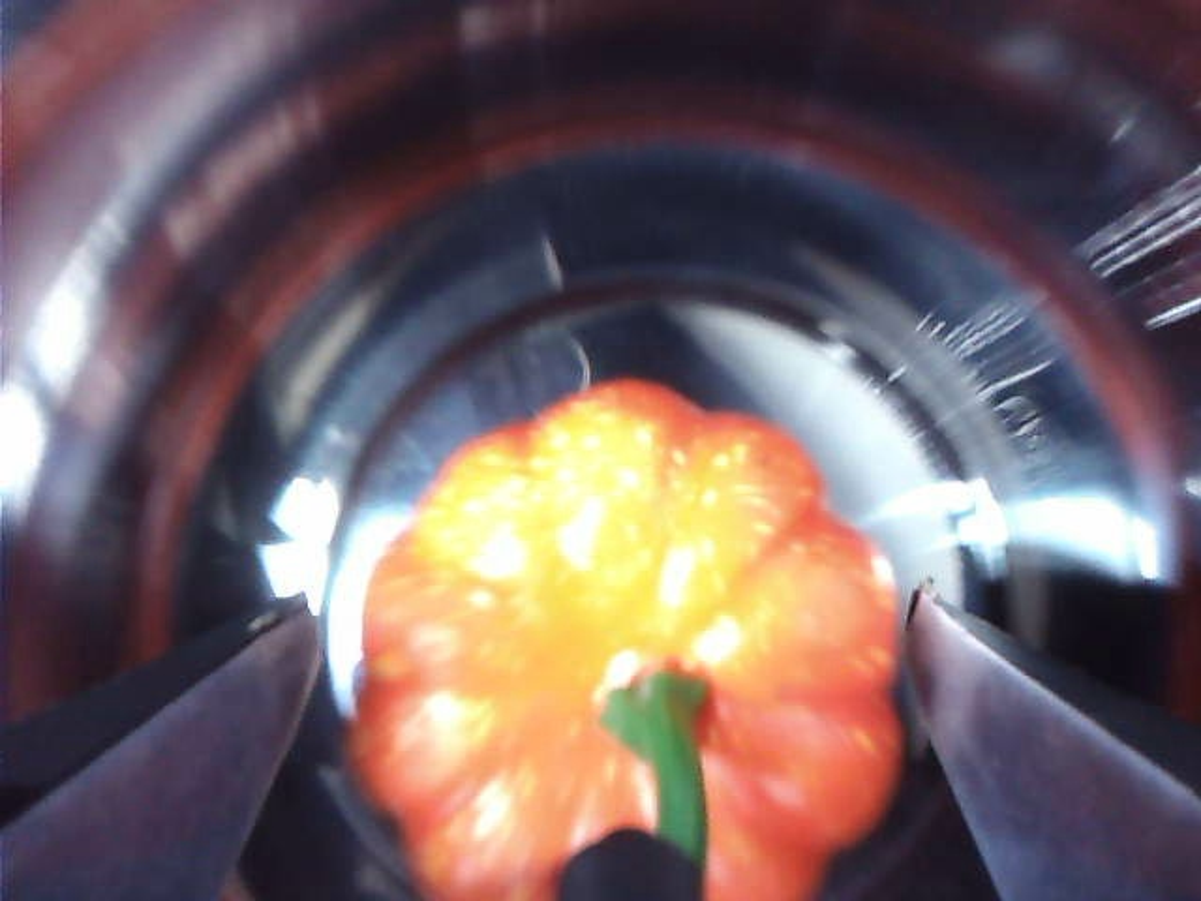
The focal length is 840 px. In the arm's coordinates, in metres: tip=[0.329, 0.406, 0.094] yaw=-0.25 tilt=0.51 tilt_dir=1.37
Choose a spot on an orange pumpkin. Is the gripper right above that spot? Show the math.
Orange pumpkin: pixel (562, 562)
Spot straight below the gripper: (614, 611)
Gap right in the picture ≈ -0.007 m
Gap up in the picture ≈ 0.007 m
Picture right, in the arm's axes = (cos(yaw), sin(yaw)) = (cos(-0.25), sin(-0.25)) = (0.969, -0.247)
Picture up, in the arm's axes = (-sin(yaw), cos(yaw)) = (0.247, 0.969)
Move = gap right × picture right + gap up × picture up = -0.007 × (0.969, -0.247) + 0.007 × (0.247, 0.969) = (-0.005, 0.009) m
New position = tip + move = (0.329, 0.406) + (-0.005, 0.009) = (0.324, 0.415) m
Length of the move = √((-0.005)² + 0.009²) = 0.010 m
Lined up (within 0.02 m)? 0.010 < 0.02, so yes
